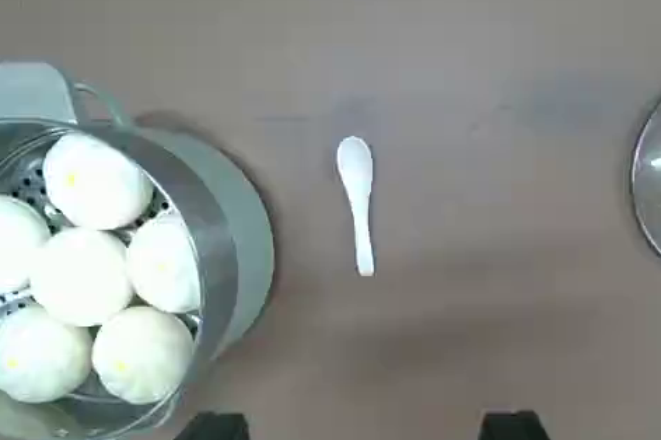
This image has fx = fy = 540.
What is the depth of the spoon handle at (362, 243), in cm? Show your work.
True size ≈ 8.4 cm
Opposite edges: (359, 196), (365, 275)
Apparent size = √((365 - 359)² + (275 - 196)²) = 79 px
Depth = focal length × true size / apparent size = 540 × 8.4 / 79 = 57.4 cm
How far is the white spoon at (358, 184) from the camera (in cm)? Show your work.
True size ≈ 14.6 cm
Opposite edges: (350, 136), (373, 273)
Apparent size = √((373 - 350)² + (273 - 136)²) = 139 px
Depth = focal length × true size / apparent size = 540 × 14.6 / 139 = 56.7 cm
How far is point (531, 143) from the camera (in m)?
0.564
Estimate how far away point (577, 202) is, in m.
0.574
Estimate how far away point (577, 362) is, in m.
0.603
